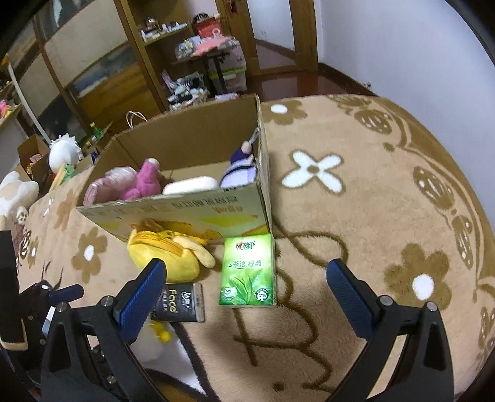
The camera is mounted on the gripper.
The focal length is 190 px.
how wide the green tissue pack at (249, 272) is?
Answer: 53 millimetres
How much is the distance from the tan blanket at (355, 216) to the pink soft toy at (145, 181)?
Answer: 287 millimetres
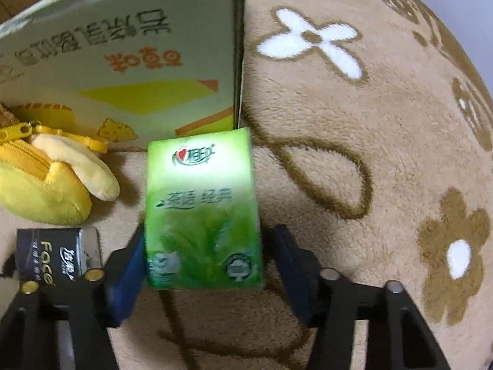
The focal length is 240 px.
How much is the distance from the green tissue pack at (202, 208) to the pouch at (33, 178)?
Answer: 77 millimetres
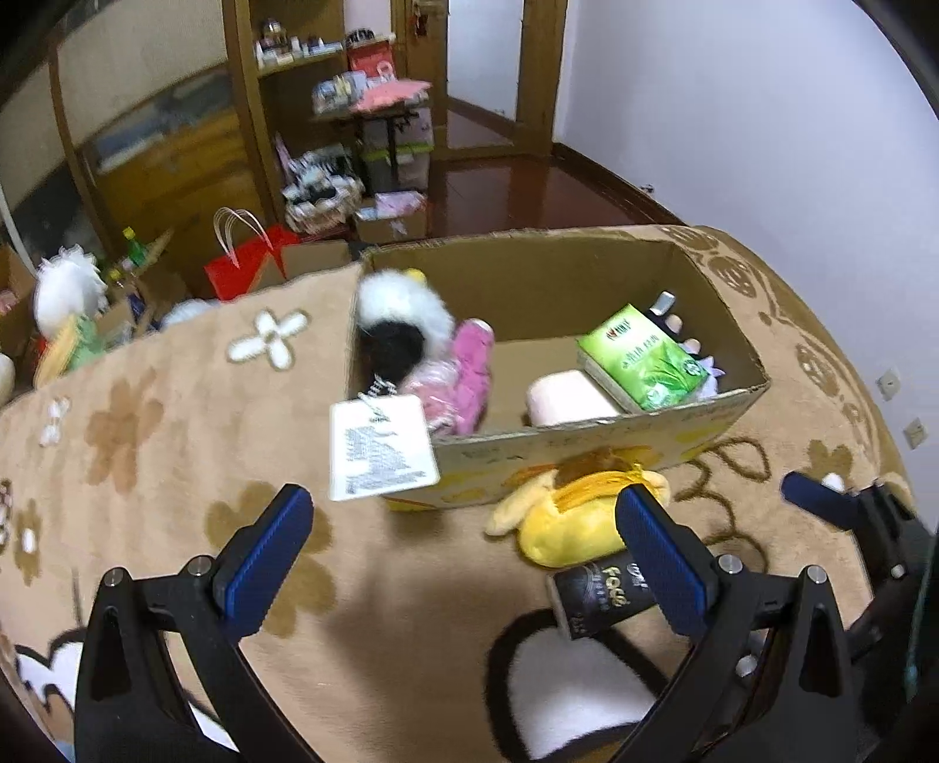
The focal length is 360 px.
How much is the distance from the green tissue pack at (640, 355) to the hanging paper tag at (382, 449)?
Answer: 158 millimetres
